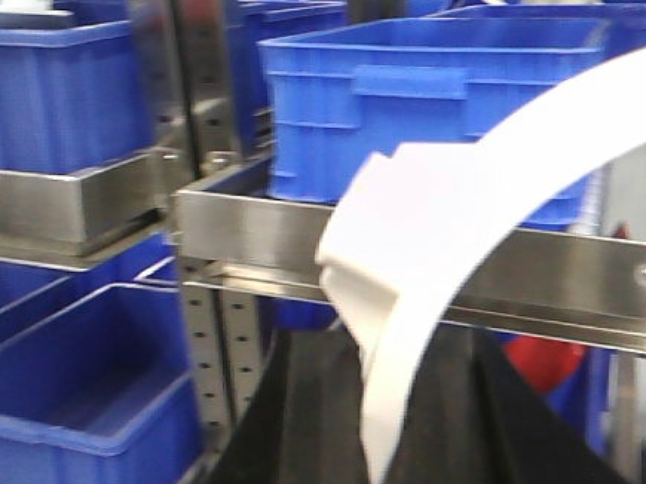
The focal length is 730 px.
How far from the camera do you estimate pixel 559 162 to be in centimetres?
9.5

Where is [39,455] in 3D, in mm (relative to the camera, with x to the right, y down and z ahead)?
(-405, 304, 1133)

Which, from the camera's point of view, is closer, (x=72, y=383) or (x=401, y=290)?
(x=401, y=290)

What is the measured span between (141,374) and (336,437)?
59.32 inches

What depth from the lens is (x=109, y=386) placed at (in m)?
1.522

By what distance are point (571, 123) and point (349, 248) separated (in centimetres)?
3.5

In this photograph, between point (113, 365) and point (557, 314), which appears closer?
point (557, 314)

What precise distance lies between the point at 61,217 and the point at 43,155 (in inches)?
2.82

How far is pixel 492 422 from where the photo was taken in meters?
0.088

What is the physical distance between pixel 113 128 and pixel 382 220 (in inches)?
30.02

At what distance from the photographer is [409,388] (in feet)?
0.311

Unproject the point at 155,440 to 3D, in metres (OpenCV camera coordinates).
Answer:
(-0.244, 0.288, 1.136)

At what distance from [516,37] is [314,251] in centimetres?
47.5

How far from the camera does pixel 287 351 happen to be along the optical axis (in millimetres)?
106

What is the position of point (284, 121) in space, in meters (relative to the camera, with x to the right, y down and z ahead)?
(-0.039, -0.121, 0.732)

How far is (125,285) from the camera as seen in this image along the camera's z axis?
4.932ft

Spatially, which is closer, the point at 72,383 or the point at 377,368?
the point at 377,368

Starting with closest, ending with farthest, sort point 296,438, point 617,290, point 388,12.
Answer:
1. point 296,438
2. point 617,290
3. point 388,12

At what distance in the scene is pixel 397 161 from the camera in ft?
0.363

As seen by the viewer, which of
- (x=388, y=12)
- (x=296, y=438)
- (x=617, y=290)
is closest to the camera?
(x=296, y=438)

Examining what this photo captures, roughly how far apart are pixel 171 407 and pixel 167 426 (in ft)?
0.096

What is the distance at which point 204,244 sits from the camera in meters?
0.795

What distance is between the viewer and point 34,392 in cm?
142.0
